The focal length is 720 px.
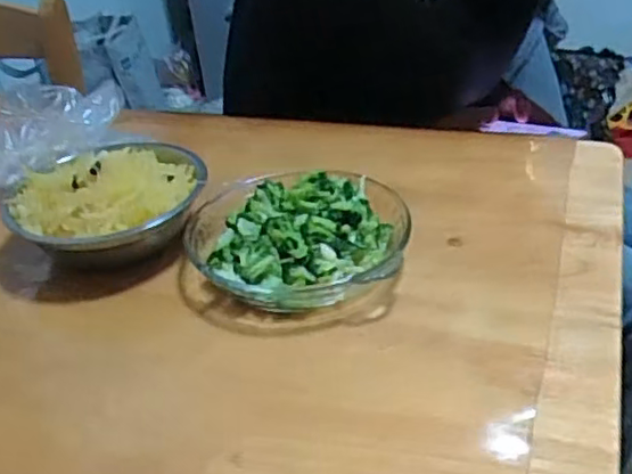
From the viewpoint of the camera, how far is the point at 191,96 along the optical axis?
248.7 cm

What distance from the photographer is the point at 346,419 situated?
48.5cm

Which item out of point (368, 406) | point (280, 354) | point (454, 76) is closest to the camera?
point (368, 406)

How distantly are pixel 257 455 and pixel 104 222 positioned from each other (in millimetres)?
275

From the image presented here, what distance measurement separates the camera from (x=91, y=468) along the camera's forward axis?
18.03 inches

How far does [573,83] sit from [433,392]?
5.803 ft

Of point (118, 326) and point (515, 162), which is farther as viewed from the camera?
point (515, 162)

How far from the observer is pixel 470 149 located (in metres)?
0.803

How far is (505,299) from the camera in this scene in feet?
1.901

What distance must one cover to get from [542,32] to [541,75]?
80mm

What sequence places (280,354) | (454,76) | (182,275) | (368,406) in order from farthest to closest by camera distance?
1. (454,76)
2. (182,275)
3. (280,354)
4. (368,406)

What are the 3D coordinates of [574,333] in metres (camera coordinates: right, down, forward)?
(0.192, 0.071, 0.540)

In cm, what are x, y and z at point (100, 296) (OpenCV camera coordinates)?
(-19.2, 5.3, 64.0)

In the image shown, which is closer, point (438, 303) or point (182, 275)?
point (438, 303)

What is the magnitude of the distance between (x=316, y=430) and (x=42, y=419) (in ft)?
0.625

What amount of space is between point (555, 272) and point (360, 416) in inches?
8.87

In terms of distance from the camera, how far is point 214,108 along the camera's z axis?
2.295 metres

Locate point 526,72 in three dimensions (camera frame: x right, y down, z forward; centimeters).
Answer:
(39.4, -30.8, 135.8)

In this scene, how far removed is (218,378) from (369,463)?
13.0cm

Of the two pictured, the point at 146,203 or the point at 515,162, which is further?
the point at 515,162

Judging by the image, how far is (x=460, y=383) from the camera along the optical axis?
505 millimetres

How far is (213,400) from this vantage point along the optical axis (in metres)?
0.501

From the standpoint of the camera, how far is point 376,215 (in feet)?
2.175
